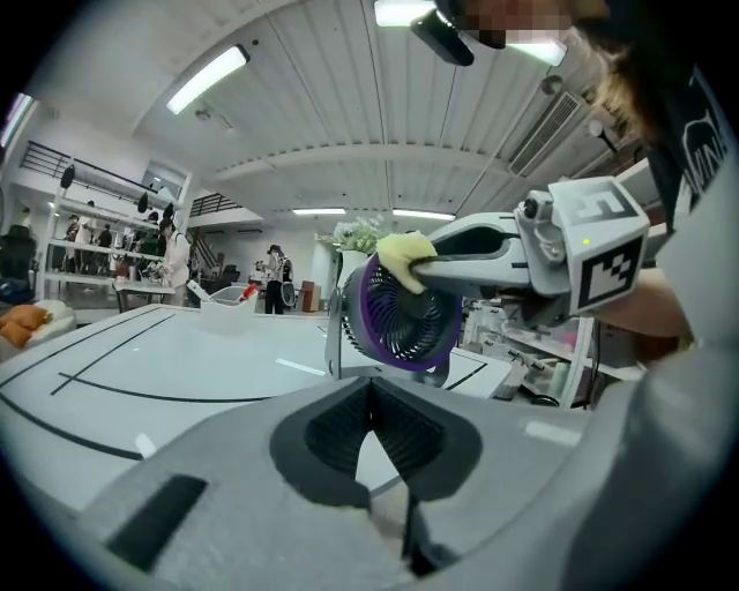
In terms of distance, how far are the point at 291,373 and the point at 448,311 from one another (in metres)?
0.242

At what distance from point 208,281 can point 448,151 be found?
5042mm

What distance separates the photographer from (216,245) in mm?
4652

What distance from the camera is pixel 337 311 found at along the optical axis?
0.609 ft

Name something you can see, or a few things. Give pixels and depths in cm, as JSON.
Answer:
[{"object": "fan", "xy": [404, 321], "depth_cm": 20.0}, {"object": "cloth", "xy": [404, 256], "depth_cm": 16.8}]

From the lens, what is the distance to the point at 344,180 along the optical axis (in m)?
2.933

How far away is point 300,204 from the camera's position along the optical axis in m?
3.972

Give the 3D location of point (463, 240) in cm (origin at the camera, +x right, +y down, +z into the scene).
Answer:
(9.6, -4.9, 16.2)

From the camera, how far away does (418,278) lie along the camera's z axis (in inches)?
6.77

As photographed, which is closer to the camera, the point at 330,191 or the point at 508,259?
the point at 508,259

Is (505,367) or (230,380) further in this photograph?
(505,367)

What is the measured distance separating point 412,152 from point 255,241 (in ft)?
16.519

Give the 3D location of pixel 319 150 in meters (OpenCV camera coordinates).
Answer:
(-0.750, -2.036, 2.104)

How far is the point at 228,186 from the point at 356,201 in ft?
9.536

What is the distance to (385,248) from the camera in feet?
0.557

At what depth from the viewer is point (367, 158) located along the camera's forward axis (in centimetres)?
209.9

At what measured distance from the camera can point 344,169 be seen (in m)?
2.596

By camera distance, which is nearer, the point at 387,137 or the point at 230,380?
the point at 230,380
